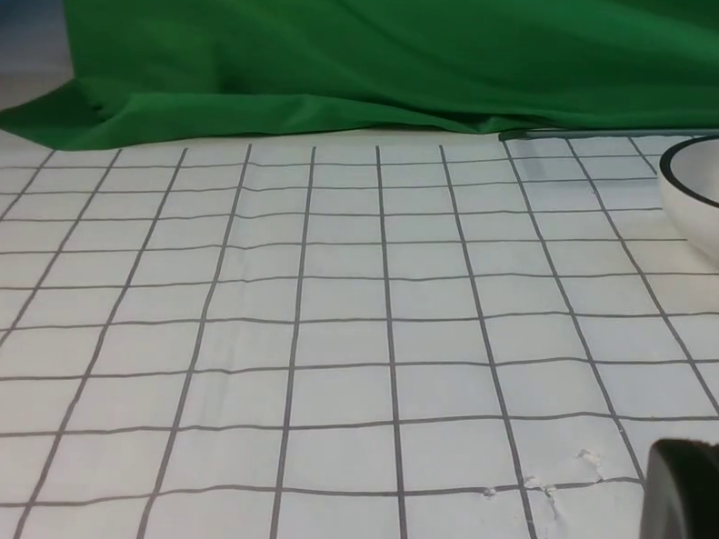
Q: I need the actual distance from the surface at x=180, y=366 to the surface at x=604, y=73, not the on-screen one. Answer in m. Tell me briefly.
A: About 0.401 metres.
Q: I need the actual distance from the surface at x=387, y=374 to the surface at x=679, y=184, not the on-screen one. Answer in m. Tell me briefly.
A: About 0.192 metres.
Q: I need the actual distance from the surface at x=346, y=320 to the surface at x=18, y=389, not the on-screen one. Answer in m. Tell me briefly.
A: About 0.155 metres.
Q: Of the surface at x=18, y=389 and the surface at x=342, y=271, which one is farther from the camera? Tell me briefly.
A: The surface at x=342, y=271 is the farther one.
Q: Estimate depth: the surface at x=604, y=73. Answer in m. Tell me briefly.
A: Depth: 0.615 metres.
Q: Given 0.89 metres, is the surface at x=346, y=320 nearer the camera than that? Write 1 for yes and 0 for no.
A: 1
Q: At what distance from the camera does the surface at x=180, y=366 appear in m? Tell me briefly.
A: About 0.391 metres from the camera.
